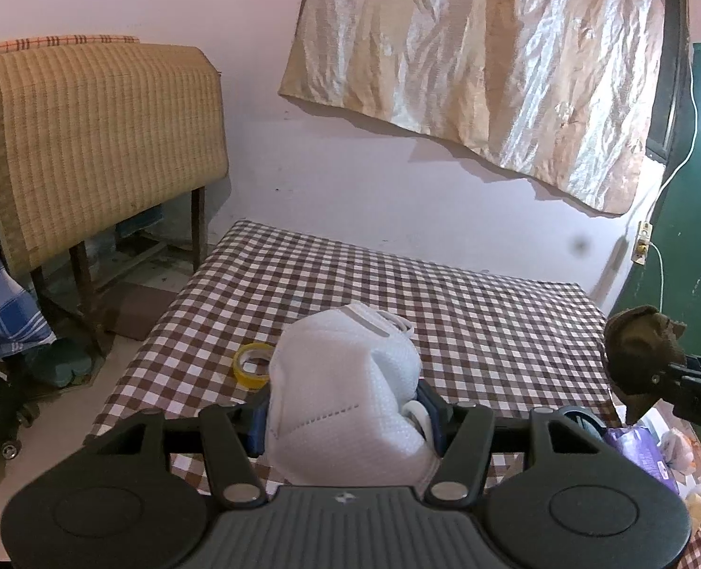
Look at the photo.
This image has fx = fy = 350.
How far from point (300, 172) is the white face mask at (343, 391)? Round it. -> 117 centimeters
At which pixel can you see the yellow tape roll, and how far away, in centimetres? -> (251, 366), 41 centimeters
